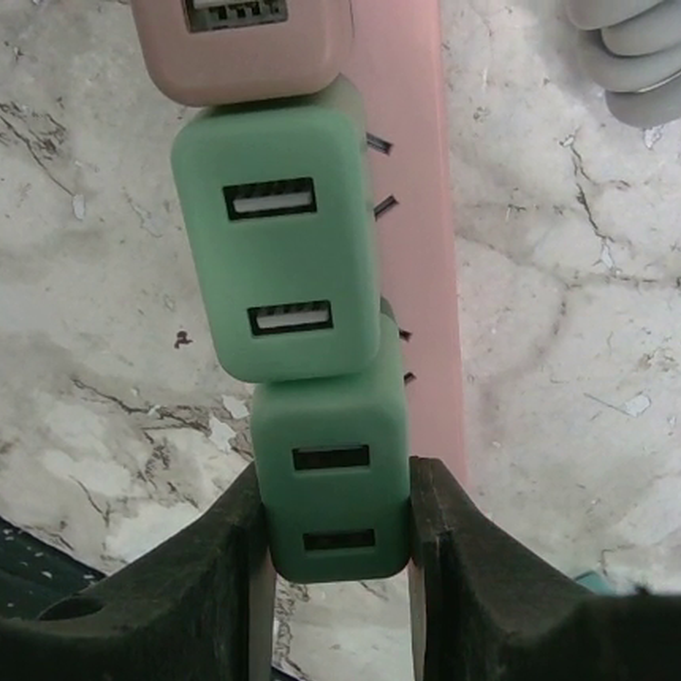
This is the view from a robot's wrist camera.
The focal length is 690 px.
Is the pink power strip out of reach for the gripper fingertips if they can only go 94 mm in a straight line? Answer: No
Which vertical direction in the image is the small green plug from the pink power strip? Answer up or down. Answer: Down
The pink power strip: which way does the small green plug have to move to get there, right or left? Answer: Right
